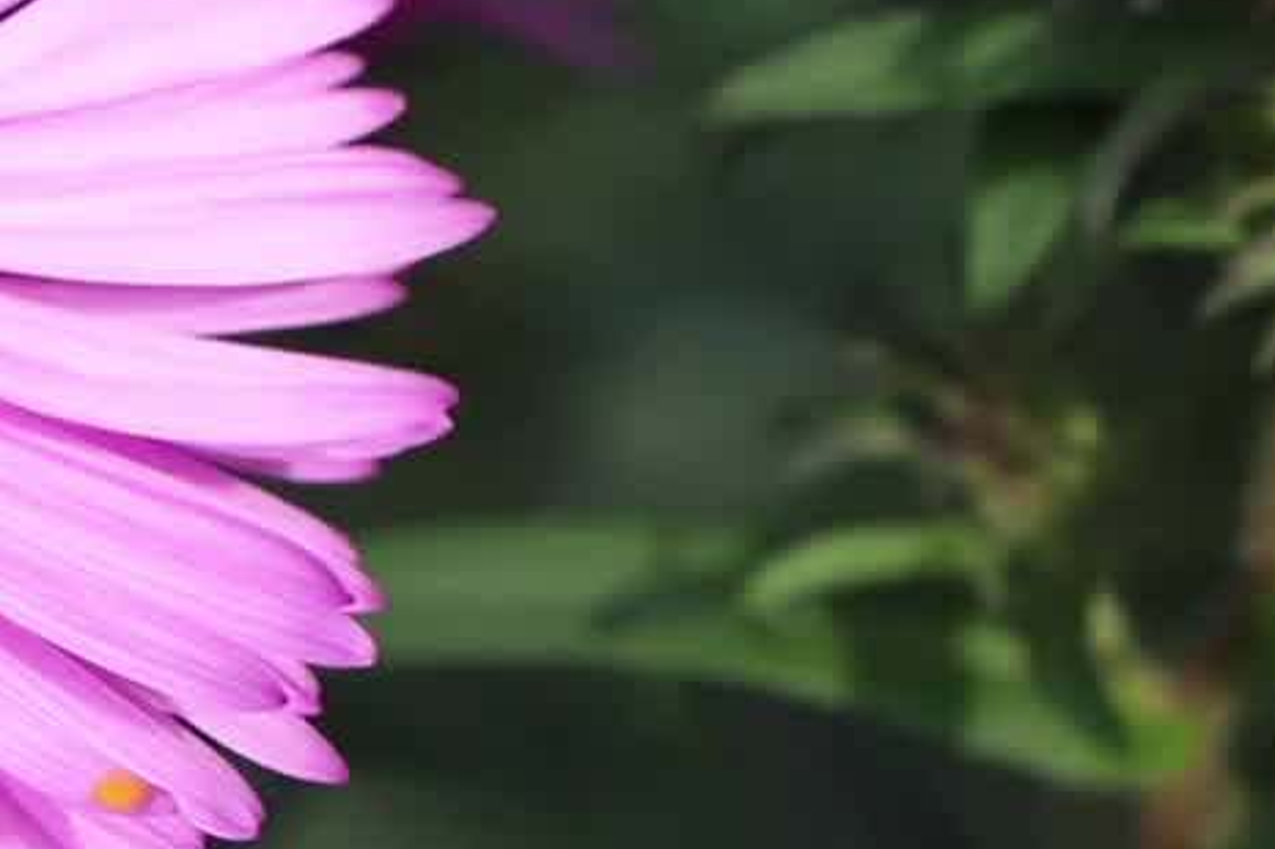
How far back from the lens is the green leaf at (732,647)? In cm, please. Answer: about 13.3 cm
